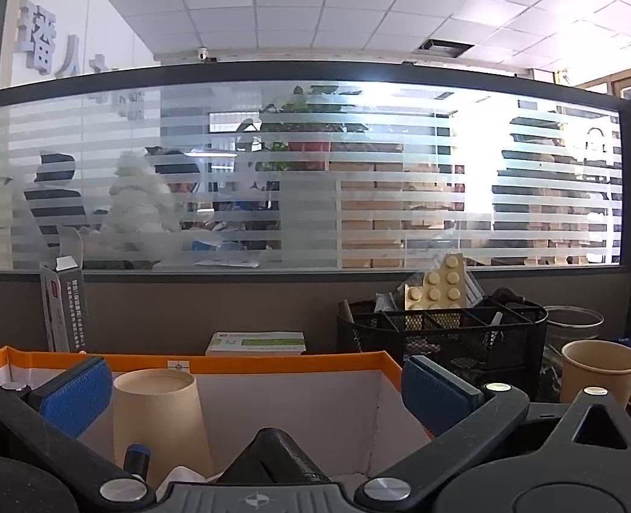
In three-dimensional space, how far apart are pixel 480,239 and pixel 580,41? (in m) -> About 4.767 metres apart.
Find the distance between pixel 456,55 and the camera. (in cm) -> Estimated at 468.9 centimetres.
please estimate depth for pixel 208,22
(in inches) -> Around 147.7 inches.
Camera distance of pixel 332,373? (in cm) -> I'd say 30.0 centimetres.
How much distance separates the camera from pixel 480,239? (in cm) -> It's 47.5 centimetres away.
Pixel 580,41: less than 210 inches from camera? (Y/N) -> Y
